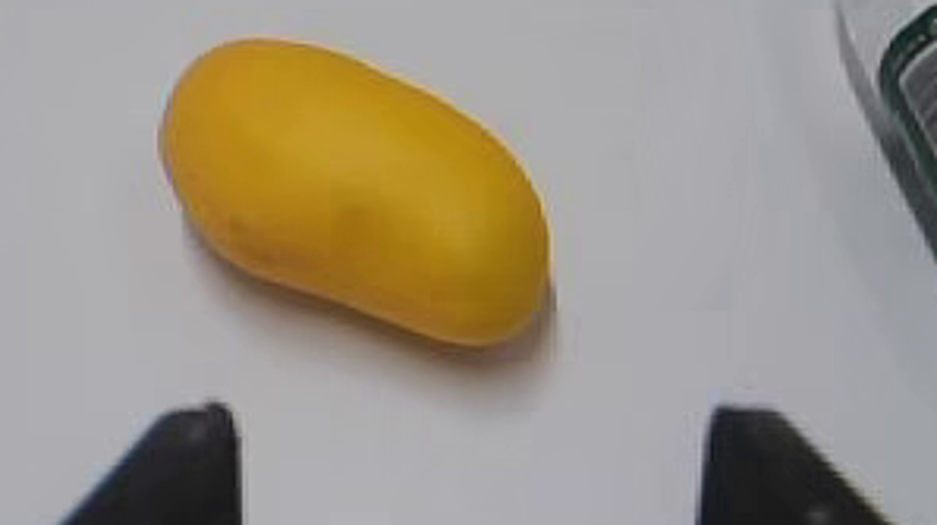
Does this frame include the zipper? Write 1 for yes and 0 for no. 0
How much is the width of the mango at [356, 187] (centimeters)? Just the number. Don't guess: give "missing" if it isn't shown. 6.5
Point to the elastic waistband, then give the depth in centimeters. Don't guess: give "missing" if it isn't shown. missing
